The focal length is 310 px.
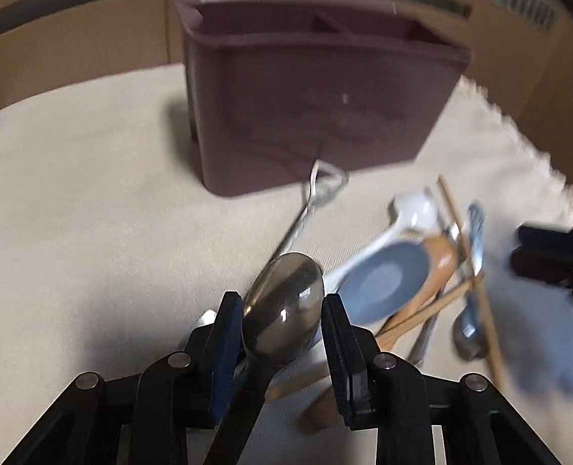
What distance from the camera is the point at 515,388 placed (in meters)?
0.150

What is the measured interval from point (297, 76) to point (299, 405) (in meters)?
0.160

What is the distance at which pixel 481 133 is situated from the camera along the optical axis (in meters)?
0.301

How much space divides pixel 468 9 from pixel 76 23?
1.732 ft

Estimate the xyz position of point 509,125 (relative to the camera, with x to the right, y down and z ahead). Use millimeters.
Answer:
(304, -141, 325)

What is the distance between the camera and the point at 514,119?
0.645 m

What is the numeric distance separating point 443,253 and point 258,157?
136 mm

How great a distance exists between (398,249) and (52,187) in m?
0.243

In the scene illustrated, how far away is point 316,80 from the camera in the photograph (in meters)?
0.141

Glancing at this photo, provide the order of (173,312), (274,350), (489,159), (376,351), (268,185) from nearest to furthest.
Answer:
1. (376,351)
2. (274,350)
3. (173,312)
4. (268,185)
5. (489,159)

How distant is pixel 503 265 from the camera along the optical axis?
20.3 cm

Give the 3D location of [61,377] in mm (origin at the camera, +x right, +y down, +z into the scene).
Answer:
(-120, 80, 122)

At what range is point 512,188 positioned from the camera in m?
0.256

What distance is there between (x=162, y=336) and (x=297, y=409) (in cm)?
7.8

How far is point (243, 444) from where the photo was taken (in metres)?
0.115

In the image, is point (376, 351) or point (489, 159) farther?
point (489, 159)

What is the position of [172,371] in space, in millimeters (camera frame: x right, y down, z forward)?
(-29, 36, 71)

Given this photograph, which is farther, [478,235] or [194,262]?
[478,235]

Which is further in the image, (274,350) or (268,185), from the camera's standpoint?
(268,185)

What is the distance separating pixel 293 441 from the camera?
12.8cm

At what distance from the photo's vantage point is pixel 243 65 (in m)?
0.122

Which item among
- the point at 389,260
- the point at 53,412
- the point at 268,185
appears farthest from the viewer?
the point at 268,185

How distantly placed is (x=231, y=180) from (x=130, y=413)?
149 millimetres
